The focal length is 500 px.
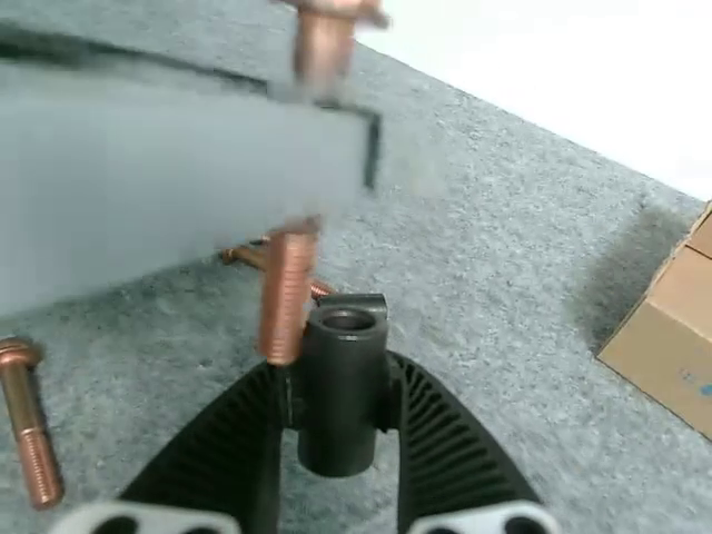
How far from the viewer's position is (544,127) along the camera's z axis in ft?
1.50

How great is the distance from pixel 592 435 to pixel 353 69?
0.38 meters

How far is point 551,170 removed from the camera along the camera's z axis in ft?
1.32

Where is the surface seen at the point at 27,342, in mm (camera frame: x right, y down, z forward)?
(-151, 33, 222)

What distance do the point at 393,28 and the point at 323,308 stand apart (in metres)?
0.45

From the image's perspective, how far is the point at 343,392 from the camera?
0.357 ft

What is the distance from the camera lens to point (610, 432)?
23.9cm

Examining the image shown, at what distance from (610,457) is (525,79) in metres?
0.33

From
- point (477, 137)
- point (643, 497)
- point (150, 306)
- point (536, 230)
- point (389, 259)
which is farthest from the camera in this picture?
point (477, 137)

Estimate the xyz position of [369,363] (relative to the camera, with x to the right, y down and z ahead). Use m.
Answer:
(0.000, 0.021, 0.109)

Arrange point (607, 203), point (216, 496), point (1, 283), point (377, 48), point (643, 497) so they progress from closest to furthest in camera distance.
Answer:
point (1, 283), point (216, 496), point (643, 497), point (607, 203), point (377, 48)

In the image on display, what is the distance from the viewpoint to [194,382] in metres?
0.22

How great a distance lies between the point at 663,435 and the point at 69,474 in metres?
0.26

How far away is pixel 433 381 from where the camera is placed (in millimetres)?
112

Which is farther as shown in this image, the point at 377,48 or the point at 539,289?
the point at 377,48

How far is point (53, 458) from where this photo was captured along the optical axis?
0.631 ft

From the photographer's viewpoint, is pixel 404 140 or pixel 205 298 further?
pixel 404 140

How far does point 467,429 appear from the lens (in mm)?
96

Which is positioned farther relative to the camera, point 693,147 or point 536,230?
point 693,147

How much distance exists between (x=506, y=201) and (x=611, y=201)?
0.09 meters

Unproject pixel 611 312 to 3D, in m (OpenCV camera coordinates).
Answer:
(0.144, 0.026, 0.298)

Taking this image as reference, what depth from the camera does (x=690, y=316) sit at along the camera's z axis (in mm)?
303

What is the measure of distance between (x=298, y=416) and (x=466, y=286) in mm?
197
